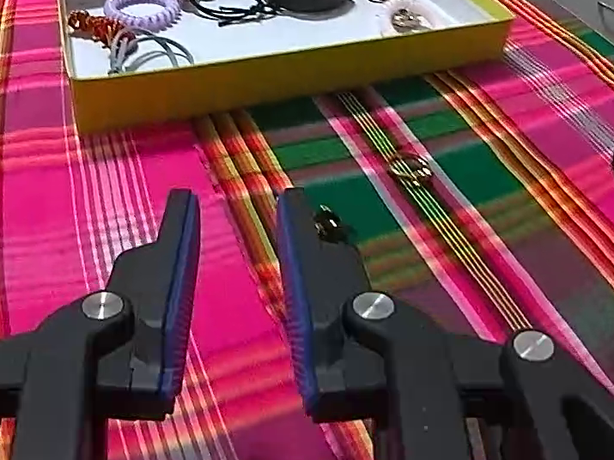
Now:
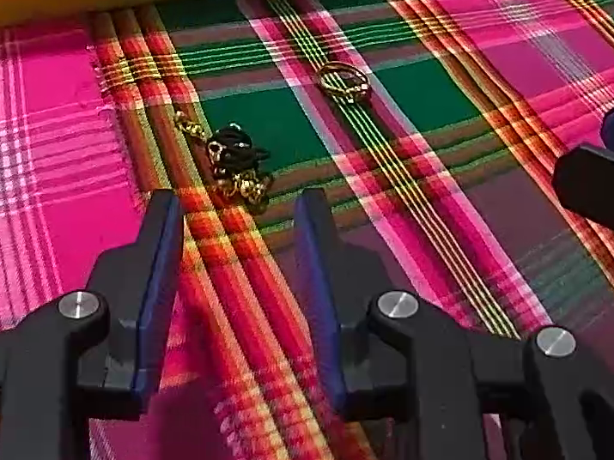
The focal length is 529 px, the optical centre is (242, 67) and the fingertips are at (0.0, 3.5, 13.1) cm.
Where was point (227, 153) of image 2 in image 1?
[322, 229]
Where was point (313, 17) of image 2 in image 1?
[380, 114]
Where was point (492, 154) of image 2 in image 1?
[534, 219]
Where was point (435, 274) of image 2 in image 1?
[491, 319]
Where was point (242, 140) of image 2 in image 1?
[332, 219]
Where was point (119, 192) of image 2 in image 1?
[236, 263]
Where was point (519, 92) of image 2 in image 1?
[557, 165]
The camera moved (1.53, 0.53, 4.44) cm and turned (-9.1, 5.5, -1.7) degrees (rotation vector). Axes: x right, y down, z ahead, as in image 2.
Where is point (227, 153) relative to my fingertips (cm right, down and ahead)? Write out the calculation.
Match in image 1: (322, 229)
Lens distortion: too large to triangulate
Depth: about 16.6 cm
Right of the camera = (x - centre x) * depth / focal length = (227 - 242) * 16.6 / 529 = -0.5 cm
Down from the camera = (y - centre y) * depth / focal length = (153 - 67) * 16.6 / 529 = 2.7 cm
Offset = (right, down, depth) - fingertips = (-0.5, 2.7, 16.6) - (0.0, 3.5, 13.1) = (-0.5, -0.8, 3.5) cm
If I closed now, would that point be between the fingertips? no
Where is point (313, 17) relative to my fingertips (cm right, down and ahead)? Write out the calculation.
Match in image 1: (380, 114)
Lens distortion: too large to triangulate
Depth: about 24.2 cm
Right of the camera = (x - centre x) * depth / focal length = (313 - 242) * 24.2 / 529 = 3.2 cm
Down from the camera = (y - centre y) * depth / focal length = (17 - 67) * 24.2 / 529 = -2.3 cm
Offset = (right, down, depth) - fingertips = (3.2, -2.3, 24.2) - (0.0, 3.5, 13.1) = (3.2, -5.8, 11.1) cm
If I closed now, would that point be between the fingertips? no
